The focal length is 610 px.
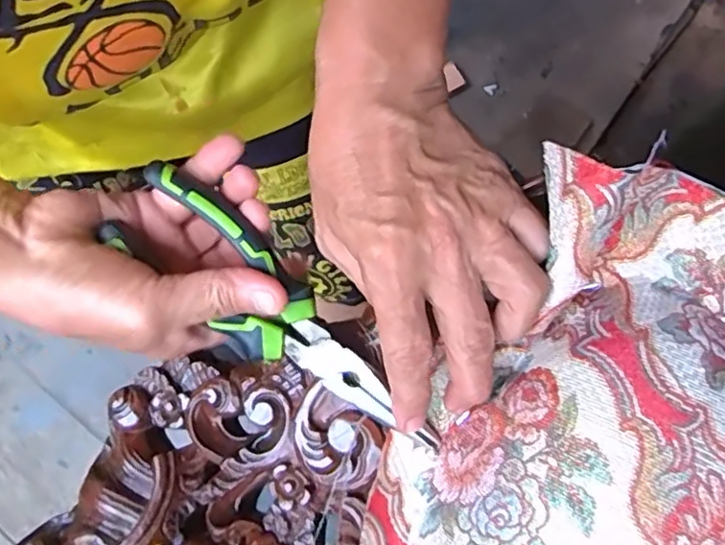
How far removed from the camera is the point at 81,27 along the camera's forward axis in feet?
0.81

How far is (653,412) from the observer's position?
243 mm

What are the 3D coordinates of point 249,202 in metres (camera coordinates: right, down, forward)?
(-0.056, -0.035, 0.305)

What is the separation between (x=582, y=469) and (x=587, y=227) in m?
0.10

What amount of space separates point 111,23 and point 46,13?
0.03 m

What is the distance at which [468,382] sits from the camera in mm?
280

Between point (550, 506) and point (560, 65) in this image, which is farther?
point (560, 65)

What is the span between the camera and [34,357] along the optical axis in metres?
1.10

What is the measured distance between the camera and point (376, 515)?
11.98 inches

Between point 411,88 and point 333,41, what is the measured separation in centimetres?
4.1

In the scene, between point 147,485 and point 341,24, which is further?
point 147,485

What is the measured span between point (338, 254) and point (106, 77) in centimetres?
13.5

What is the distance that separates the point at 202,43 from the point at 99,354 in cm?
83.7

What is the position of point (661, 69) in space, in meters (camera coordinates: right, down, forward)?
(0.598, -0.406, 1.223)

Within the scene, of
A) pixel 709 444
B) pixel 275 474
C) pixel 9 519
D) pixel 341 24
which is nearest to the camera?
pixel 709 444

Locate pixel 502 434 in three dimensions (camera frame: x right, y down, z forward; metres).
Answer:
(0.062, 0.072, 0.273)

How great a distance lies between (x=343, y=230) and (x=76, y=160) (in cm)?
26.9

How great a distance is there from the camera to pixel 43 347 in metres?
1.10

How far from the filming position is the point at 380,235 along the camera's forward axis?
0.26 m

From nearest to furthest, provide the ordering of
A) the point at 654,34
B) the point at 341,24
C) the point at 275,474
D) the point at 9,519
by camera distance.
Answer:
the point at 341,24, the point at 275,474, the point at 9,519, the point at 654,34

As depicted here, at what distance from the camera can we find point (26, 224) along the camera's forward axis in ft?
0.92

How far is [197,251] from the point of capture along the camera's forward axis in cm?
32.8

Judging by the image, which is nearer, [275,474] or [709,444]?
[709,444]
